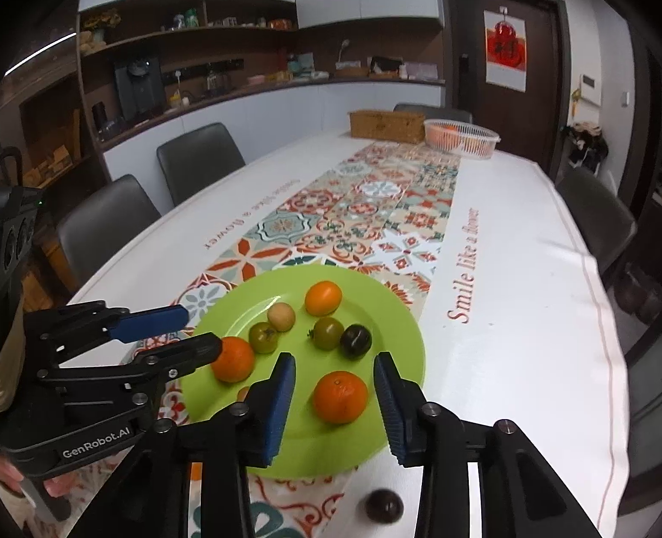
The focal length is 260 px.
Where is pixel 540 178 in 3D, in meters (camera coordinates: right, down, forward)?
(0.632, -0.290, 0.580)

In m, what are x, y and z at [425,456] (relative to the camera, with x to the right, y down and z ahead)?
(0.027, 0.053, 0.058)

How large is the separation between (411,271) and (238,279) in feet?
0.716

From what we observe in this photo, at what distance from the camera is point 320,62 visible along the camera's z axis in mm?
1719

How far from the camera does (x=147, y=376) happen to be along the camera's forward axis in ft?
0.293

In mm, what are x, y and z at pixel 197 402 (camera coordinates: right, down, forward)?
(-114, 110, 182)

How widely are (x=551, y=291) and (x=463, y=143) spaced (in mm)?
599

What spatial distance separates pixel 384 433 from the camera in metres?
0.154

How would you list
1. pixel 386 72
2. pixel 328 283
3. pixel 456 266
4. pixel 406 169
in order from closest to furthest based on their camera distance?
1. pixel 328 283
2. pixel 456 266
3. pixel 406 169
4. pixel 386 72

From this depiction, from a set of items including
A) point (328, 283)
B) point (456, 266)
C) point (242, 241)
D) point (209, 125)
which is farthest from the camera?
point (209, 125)

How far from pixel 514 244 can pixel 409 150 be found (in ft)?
1.646

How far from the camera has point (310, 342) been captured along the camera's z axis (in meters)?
0.238

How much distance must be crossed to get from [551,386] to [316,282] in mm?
275

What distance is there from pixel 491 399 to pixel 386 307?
13.3 cm

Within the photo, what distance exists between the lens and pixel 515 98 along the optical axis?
134.2 cm

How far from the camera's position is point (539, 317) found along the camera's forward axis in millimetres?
233

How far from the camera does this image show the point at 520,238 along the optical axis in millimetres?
349

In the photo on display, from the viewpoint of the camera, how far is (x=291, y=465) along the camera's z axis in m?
0.143

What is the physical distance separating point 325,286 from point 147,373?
0.603ft

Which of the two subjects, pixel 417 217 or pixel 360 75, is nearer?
pixel 417 217

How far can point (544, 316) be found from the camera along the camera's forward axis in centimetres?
23.3

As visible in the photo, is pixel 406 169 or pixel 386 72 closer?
pixel 406 169

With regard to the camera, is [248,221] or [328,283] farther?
[248,221]
